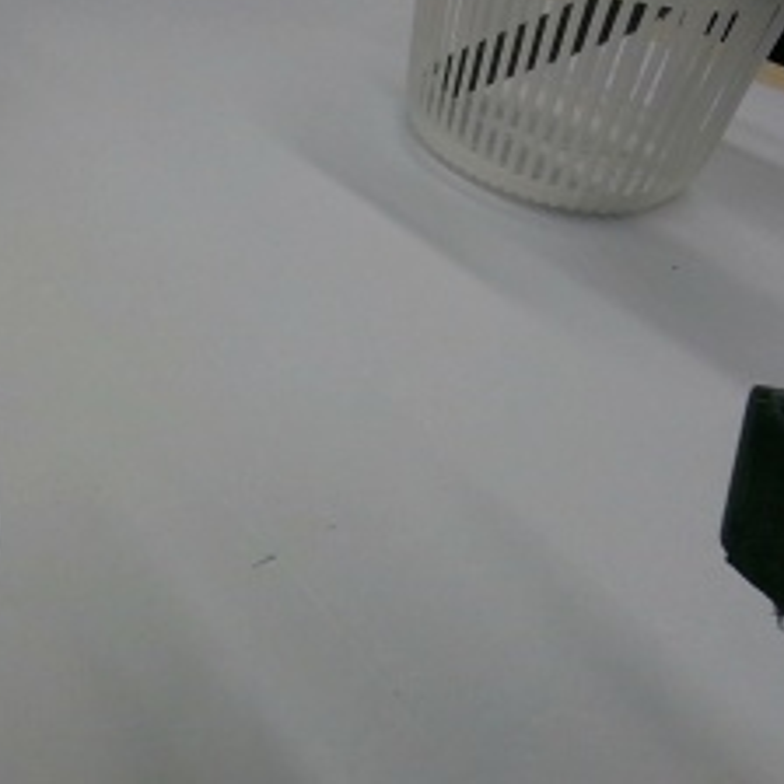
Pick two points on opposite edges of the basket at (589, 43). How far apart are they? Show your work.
Physical span ≈ 12.2 cm
Opposite edges: (411, 78), (750, 78)
Apparent span = 750 − 411 = 339 px
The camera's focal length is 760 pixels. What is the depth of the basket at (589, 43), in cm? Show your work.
Depth = focal length × physical span ÷ apparent span = 760 × 12.2 ÷ 339 = 27.4 cm
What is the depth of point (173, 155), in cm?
30.9
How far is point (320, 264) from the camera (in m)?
0.263
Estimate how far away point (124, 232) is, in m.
0.270
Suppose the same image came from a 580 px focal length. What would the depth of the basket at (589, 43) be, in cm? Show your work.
Depth = focal length × physical span ÷ apparent span = 580 × 12.2 ÷ 339 = 20.9 cm
